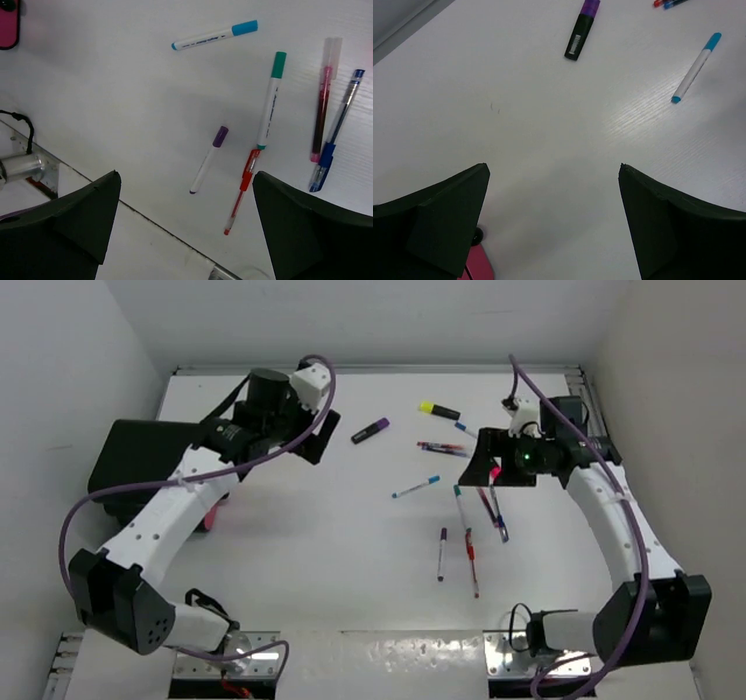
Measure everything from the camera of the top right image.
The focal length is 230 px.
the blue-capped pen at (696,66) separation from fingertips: 32.8 cm.
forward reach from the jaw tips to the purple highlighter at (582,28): 30.2 cm.
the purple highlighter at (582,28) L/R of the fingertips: Right.
